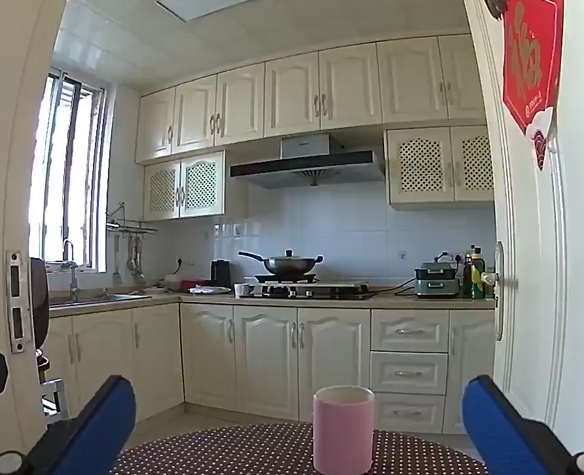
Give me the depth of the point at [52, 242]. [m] 2.31 metres
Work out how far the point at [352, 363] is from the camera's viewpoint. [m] 2.08 metres
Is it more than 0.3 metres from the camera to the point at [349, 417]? Yes
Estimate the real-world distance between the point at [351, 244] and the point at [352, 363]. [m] 0.85 metres
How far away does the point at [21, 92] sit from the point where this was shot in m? 0.63 metres
